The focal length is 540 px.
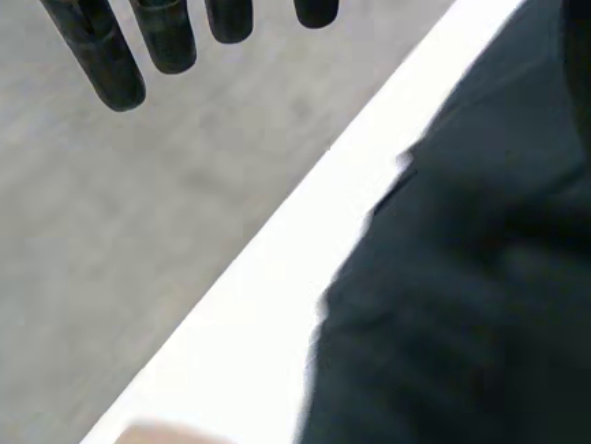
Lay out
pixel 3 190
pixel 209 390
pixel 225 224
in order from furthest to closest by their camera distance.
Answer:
1. pixel 225 224
2. pixel 3 190
3. pixel 209 390

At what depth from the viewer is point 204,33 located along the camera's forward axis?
71.1 centimetres

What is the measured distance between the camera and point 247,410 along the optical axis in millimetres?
412

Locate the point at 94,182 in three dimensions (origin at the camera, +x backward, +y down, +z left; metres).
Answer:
(-0.659, -0.048, 0.240)

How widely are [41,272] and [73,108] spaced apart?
0.195 meters

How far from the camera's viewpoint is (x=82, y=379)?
65.3cm

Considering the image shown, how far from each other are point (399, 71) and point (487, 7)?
0.161 meters

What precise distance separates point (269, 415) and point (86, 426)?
0.371 m

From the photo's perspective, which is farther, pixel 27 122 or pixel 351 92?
pixel 351 92

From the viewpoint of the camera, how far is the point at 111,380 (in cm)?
66.6

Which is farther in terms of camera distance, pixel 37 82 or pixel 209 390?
pixel 37 82

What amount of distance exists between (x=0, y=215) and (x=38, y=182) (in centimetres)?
5.3

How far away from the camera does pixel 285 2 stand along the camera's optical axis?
765mm

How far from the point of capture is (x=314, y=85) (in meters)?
0.787

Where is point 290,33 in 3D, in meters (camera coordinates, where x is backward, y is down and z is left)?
(-0.769, -0.271, 0.007)

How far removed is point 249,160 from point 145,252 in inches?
7.23

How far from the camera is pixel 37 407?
24.89 inches

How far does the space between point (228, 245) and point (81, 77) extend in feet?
0.897

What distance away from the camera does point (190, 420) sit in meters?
0.470

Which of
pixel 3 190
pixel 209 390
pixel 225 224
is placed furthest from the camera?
pixel 225 224

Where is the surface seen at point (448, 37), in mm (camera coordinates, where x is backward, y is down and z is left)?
(-760, -267, -222)

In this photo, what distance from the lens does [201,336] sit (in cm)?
60.6

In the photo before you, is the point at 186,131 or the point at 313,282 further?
the point at 186,131
